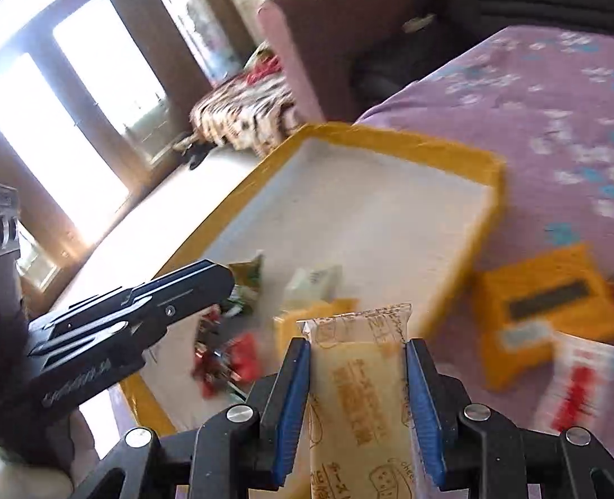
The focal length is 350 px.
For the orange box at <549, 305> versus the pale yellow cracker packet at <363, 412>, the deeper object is the orange box.
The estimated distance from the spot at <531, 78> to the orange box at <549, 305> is 36 cm.
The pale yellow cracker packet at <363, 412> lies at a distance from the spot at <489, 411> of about 4 cm.
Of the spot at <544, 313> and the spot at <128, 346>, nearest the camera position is the spot at <128, 346>.
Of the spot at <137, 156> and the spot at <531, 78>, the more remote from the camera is the spot at <137, 156>.
